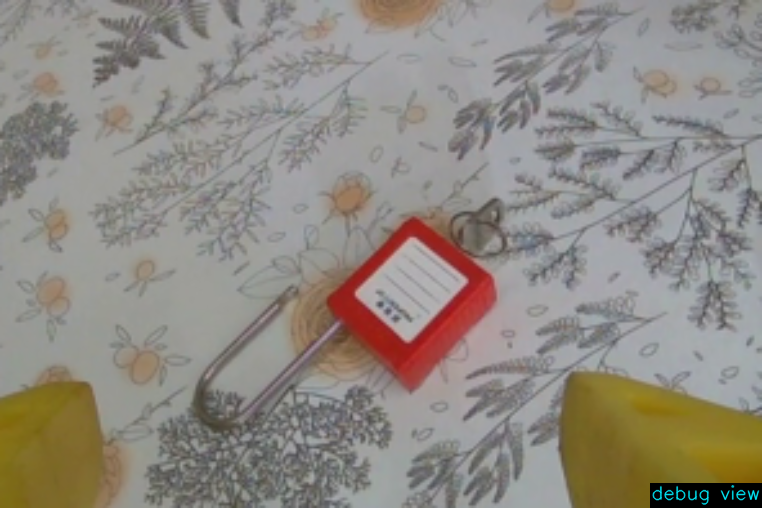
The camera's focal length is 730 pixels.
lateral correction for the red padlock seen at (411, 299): Right.
